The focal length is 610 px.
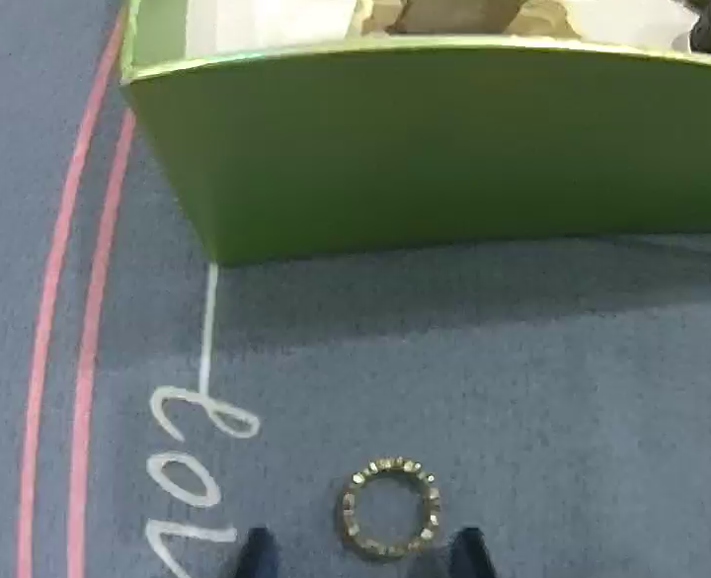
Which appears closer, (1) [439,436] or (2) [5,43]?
(1) [439,436]

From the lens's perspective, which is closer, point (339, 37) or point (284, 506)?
point (284, 506)

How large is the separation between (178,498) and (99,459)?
0.021 meters

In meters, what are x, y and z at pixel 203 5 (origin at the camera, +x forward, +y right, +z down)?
(0.170, -0.046, -0.090)

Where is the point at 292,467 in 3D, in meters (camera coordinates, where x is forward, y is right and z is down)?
(0.127, -0.014, 0.038)

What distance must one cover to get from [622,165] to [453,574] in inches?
3.48

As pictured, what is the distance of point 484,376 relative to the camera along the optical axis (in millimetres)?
134

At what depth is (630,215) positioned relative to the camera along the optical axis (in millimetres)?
137

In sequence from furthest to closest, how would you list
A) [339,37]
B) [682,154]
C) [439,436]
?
[339,37] → [439,436] → [682,154]

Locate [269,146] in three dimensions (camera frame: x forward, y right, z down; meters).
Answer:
(0.098, -0.014, -0.024)

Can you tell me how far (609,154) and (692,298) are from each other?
5.9cm

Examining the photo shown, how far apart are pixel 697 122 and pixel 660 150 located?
11 millimetres

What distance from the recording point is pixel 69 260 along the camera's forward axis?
14.4 centimetres

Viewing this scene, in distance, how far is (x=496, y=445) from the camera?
0.423 ft

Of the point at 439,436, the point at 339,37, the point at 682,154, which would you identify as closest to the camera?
the point at 682,154

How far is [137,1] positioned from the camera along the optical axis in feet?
0.265

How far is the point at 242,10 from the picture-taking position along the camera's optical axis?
0.561ft

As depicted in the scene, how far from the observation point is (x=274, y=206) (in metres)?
0.118

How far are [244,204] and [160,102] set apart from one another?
3.6 centimetres

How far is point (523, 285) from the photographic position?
0.142m

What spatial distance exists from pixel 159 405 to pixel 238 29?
111mm

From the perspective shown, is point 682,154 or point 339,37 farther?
point 339,37

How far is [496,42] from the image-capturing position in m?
0.079
